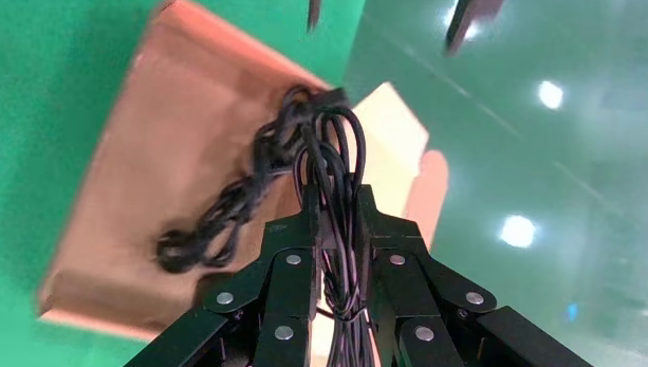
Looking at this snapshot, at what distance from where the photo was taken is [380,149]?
51.0cm

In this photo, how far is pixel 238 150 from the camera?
0.425 m

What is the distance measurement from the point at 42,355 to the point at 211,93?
247mm

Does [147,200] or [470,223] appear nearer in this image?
[147,200]

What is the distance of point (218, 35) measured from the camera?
37.9 cm

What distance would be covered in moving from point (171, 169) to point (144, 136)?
0.114ft

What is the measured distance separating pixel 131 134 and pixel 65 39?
0.082m

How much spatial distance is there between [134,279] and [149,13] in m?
0.217

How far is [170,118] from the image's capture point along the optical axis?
386 mm

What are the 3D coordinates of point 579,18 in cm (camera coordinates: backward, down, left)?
(-198.3, -69.4, -107.6)

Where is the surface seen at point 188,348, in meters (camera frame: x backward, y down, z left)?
(-0.085, 0.031, 0.026)

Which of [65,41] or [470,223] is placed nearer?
[65,41]

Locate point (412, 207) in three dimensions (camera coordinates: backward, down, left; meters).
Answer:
(-0.567, 0.030, -0.108)

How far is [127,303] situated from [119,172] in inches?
4.15

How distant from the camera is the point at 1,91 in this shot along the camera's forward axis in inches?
12.25

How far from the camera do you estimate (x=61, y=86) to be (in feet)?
1.096

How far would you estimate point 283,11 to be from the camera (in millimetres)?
450

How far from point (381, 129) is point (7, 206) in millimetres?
350

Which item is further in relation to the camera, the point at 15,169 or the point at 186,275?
the point at 186,275

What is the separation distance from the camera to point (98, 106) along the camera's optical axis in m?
0.350

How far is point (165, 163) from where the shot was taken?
0.384m

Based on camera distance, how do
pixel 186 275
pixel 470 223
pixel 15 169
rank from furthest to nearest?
1. pixel 470 223
2. pixel 186 275
3. pixel 15 169

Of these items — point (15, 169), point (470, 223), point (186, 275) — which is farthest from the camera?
point (470, 223)
